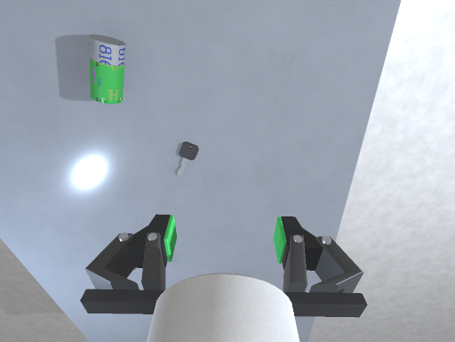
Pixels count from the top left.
lateral correction for the battery: Left by 0.121 m
the key lateral position vs fingertips: Left by 0.055 m
sensor-to-key distance: 0.334 m
left or right from the gripper to the spot at <96, 117>: Left
the spot at <179, 210> sideways distance from gripper: Left by 0.077 m
hand lateral shift for the spot at <119, 98>: Left by 0.120 m
